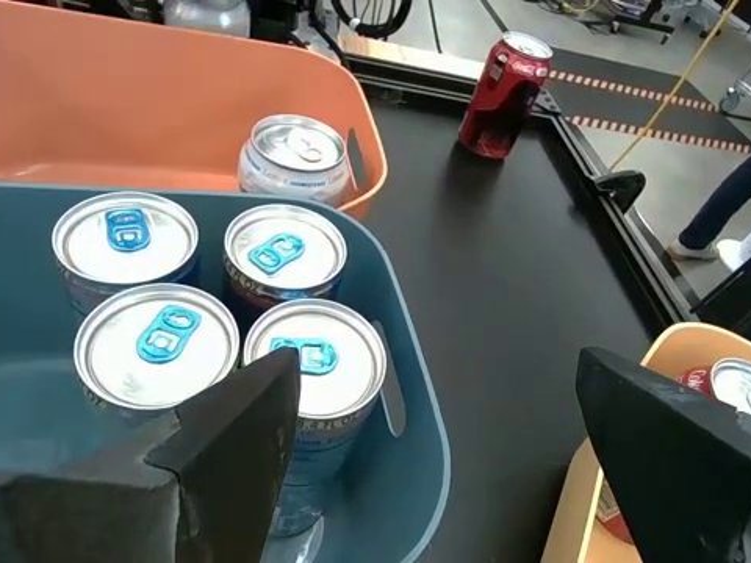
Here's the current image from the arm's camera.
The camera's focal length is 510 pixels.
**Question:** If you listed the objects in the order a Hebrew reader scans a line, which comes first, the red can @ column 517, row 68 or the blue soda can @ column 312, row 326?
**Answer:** the red can

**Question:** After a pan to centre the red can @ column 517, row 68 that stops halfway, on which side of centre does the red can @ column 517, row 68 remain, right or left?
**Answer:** right

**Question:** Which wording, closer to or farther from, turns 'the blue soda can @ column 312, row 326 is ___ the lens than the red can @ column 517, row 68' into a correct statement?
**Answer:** closer to

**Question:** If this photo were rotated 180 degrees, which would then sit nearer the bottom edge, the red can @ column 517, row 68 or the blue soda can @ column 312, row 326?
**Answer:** the red can

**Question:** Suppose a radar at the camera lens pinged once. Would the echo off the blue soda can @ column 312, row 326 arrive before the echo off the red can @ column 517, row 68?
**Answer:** yes

